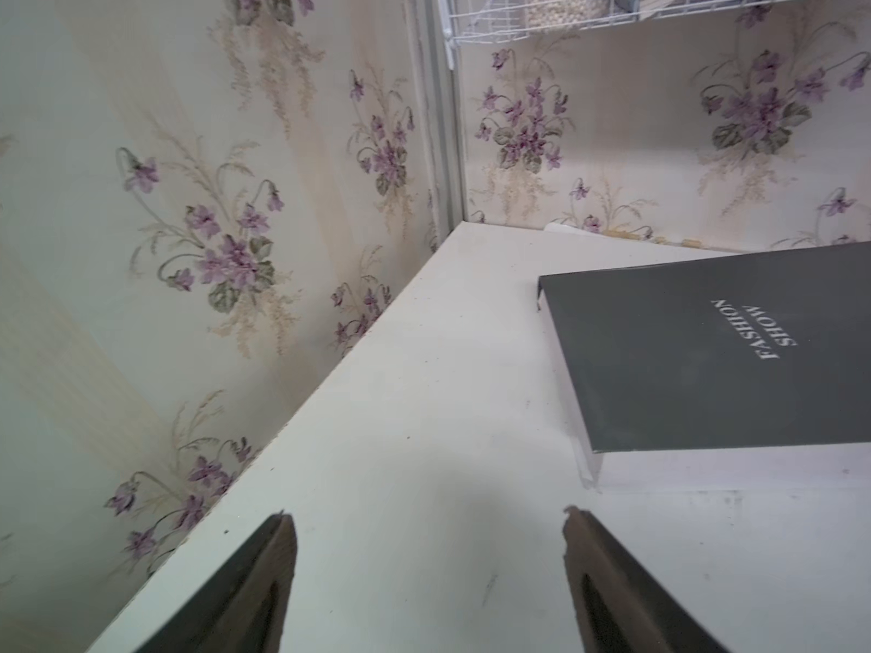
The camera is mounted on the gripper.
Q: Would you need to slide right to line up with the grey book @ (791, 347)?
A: Yes.
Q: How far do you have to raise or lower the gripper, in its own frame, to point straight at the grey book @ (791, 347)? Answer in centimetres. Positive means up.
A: -2.9
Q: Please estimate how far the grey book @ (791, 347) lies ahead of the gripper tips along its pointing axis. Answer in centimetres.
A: 13.4
